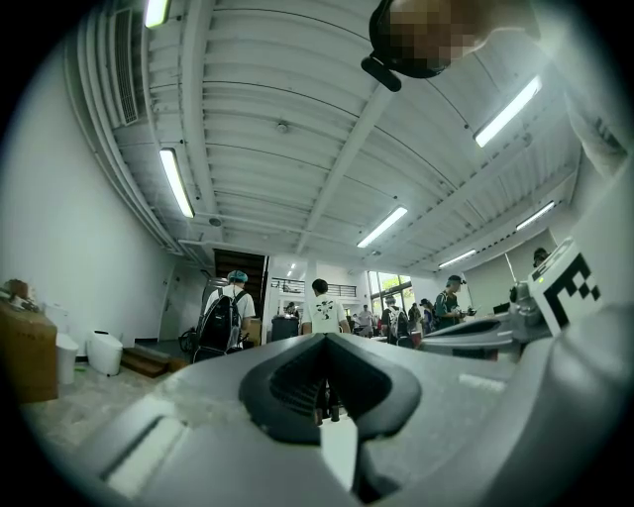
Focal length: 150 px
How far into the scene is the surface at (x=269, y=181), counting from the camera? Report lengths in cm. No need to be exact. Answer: ~183 cm
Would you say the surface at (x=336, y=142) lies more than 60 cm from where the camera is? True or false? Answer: true
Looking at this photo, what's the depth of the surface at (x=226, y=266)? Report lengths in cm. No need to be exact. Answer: ~335 cm
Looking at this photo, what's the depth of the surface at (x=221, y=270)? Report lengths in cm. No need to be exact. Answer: ~333 cm
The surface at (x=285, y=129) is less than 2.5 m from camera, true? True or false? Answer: true
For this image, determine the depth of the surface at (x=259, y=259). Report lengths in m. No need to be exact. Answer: ~3.56 m
